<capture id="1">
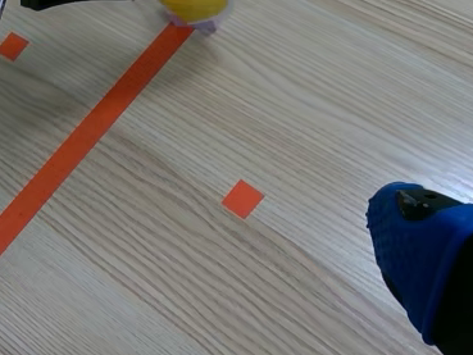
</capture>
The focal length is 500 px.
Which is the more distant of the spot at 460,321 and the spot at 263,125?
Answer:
The spot at 263,125
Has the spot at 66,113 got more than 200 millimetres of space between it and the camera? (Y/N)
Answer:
Y
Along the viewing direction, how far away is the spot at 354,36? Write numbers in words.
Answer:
Three hundred fifty-two millimetres
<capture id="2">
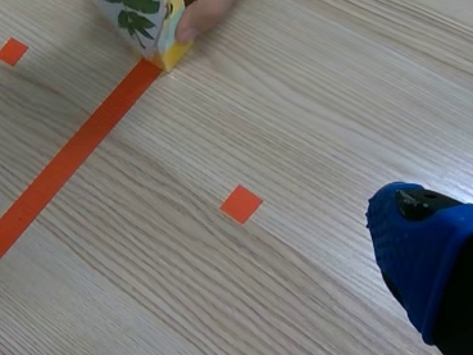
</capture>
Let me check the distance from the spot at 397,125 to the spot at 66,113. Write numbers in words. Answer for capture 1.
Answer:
Two hundred twenty-five millimetres
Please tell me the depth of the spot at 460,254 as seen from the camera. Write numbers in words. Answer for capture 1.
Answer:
Eighty-six millimetres
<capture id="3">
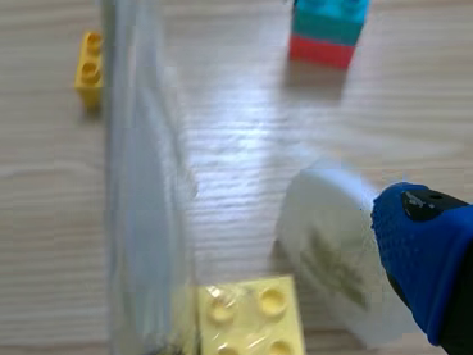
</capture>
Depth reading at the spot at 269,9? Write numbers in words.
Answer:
Two hundred seventy-nine millimetres
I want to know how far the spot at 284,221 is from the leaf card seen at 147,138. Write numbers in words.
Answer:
Eighty millimetres
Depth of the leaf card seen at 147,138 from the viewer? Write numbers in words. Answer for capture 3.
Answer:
Two hundred forty-nine millimetres
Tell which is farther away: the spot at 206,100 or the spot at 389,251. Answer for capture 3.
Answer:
The spot at 206,100
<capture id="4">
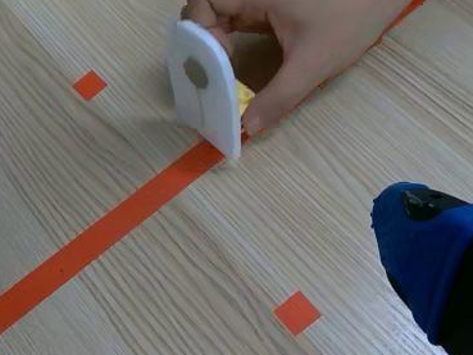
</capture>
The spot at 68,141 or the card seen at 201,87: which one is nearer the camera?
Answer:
The card seen at 201,87
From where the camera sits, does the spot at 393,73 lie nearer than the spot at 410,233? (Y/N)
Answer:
N
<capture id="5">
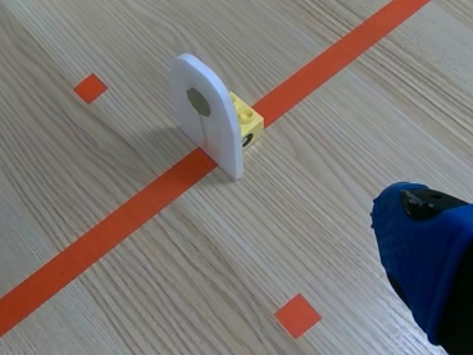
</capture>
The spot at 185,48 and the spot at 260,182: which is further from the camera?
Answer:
The spot at 185,48
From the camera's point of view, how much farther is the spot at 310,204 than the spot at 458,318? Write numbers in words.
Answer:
Two hundred thirty millimetres
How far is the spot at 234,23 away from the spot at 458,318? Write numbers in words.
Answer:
Three hundred thirty-six millimetres
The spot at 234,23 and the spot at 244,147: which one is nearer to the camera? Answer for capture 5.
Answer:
The spot at 244,147
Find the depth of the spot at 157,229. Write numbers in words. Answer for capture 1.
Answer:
Three hundred twelve millimetres
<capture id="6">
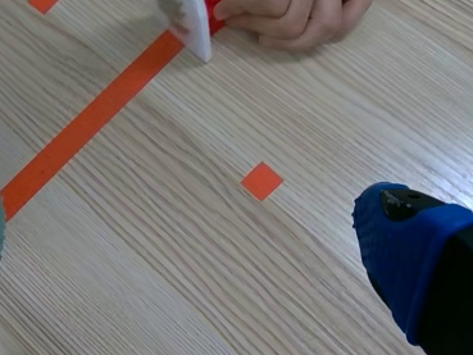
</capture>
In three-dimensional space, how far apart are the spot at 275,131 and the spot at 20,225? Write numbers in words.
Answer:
One hundred seventy-six millimetres
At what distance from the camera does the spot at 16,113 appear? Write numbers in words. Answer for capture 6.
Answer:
Three hundred forty-seven millimetres
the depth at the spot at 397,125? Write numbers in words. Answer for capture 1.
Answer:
Three hundred twenty-three millimetres
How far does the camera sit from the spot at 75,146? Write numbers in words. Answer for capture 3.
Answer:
Two hundred forty-seven millimetres
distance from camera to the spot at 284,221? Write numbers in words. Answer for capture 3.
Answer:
Two hundred twenty-two millimetres
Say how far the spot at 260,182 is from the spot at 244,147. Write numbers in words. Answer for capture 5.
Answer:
Twenty-seven millimetres
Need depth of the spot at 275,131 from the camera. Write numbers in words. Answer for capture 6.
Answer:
Three hundred twenty-eight millimetres
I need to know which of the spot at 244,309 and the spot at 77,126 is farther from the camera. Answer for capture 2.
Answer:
The spot at 77,126
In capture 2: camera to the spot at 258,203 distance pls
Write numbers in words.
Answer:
Three hundred fifteen millimetres
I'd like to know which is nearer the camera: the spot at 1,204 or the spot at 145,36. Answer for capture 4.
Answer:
The spot at 1,204
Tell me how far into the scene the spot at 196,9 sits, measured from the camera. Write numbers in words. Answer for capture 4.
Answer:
Three hundred fourteen millimetres
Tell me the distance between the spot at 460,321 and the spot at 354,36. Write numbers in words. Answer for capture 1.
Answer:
Two hundred ninety-five millimetres
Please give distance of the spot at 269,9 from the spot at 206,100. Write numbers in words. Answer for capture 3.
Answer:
Sixty-seven millimetres
